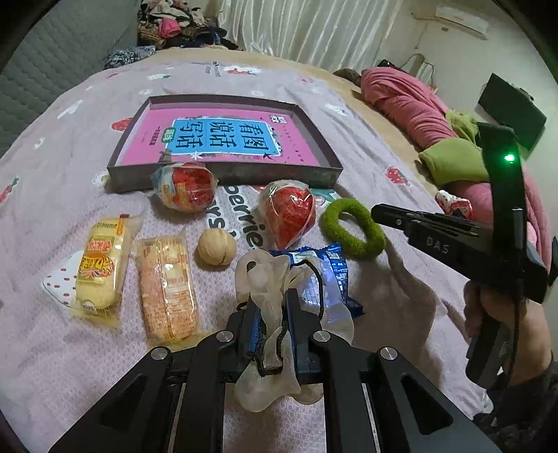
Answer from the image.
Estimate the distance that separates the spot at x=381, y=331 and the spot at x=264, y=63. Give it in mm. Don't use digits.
one thousand one hundred eighty-two millimetres
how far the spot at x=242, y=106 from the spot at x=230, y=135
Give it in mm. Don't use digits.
one hundred twenty millimetres
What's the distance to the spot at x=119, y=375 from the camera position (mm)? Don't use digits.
ninety-nine millimetres
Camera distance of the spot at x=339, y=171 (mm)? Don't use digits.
two hundred seventy-eight millimetres
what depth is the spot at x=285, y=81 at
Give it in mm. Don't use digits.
five hundred seventy-four millimetres
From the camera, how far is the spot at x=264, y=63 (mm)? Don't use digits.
eight hundred twenty-four millimetres
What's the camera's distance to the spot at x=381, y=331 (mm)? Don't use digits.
one hundred seventy millimetres
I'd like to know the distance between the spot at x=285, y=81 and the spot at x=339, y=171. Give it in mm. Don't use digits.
five hundred twenty-two millimetres
